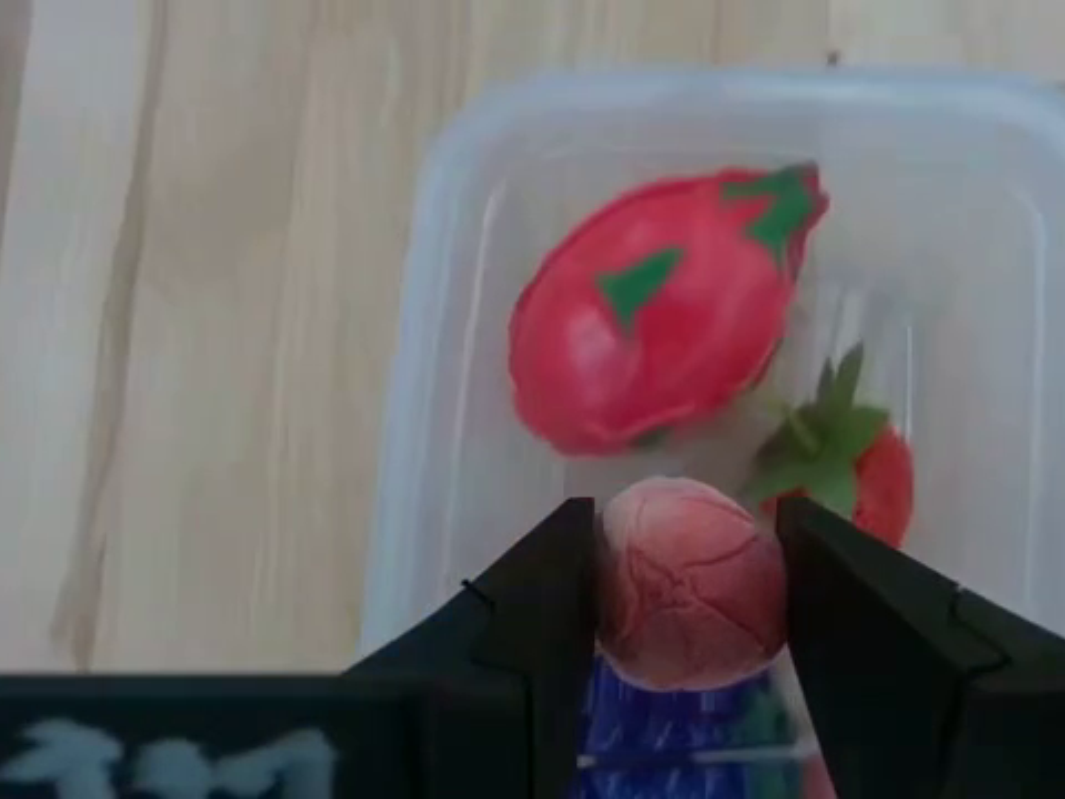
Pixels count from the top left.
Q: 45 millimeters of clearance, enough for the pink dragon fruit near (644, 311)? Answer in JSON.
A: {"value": false}
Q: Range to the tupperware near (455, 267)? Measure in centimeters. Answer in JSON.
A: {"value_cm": 14.4}
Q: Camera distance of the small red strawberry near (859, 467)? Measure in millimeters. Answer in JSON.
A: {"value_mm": 136}
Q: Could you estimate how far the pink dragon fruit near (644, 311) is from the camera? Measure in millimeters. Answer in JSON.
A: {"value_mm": 129}
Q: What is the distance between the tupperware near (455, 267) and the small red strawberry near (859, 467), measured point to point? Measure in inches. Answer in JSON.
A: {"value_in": 3.5}
